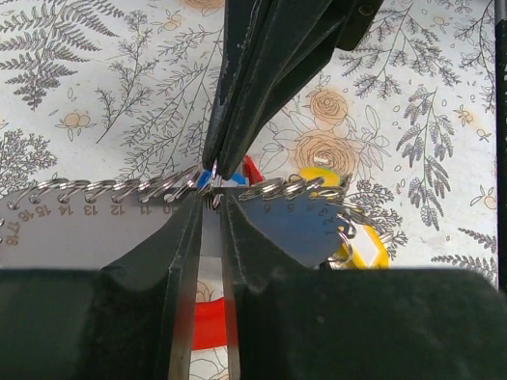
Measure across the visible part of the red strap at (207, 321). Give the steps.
Physical span ≈ 2.1 cm
Opposite edges: (207, 302), (209, 347)
Apparent span = sqrt((209 - 207)^2 + (347 - 302)^2) = 45 px
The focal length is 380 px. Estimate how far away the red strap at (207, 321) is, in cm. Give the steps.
Distance from the camera = focal length * physical span / apparent span = 380 * 2.1 / 45 = 17.7 cm
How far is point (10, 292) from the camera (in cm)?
3.3
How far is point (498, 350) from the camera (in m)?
0.03
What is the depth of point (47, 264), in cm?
15.0
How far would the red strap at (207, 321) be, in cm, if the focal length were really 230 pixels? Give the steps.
Distance from the camera = focal length * physical span / apparent span = 230 * 2.1 / 45 = 10.7 cm
